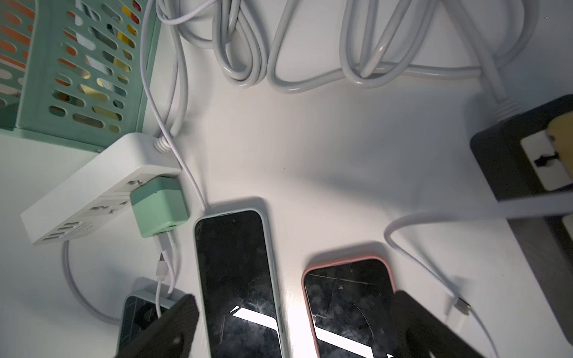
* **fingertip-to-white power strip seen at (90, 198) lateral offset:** 179 millimetres left
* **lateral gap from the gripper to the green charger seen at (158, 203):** 121 millimetres left
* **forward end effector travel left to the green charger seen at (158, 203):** 94 millimetres
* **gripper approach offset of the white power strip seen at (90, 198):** 92 millimetres
